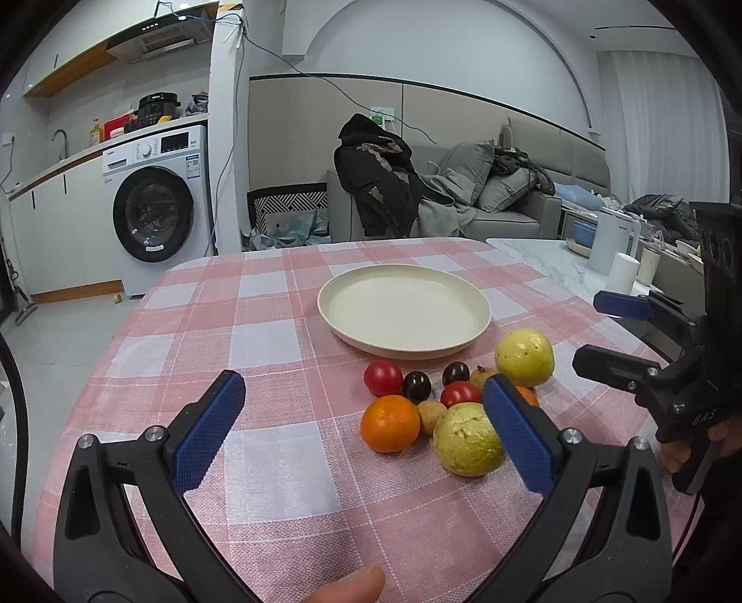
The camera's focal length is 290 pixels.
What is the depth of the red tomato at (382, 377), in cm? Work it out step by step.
Actual size: about 3.0 cm
Edges: (364, 380), (402, 375)
Size in the image = sqrt((402 - 364)^2 + (380 - 375)^2) = 38 px
Depth = focal length * actual size / size in the image = 290 * 3.0 / 38 = 22.9 cm
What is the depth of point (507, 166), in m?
1.560
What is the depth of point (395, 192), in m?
1.108
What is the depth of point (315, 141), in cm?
172.7
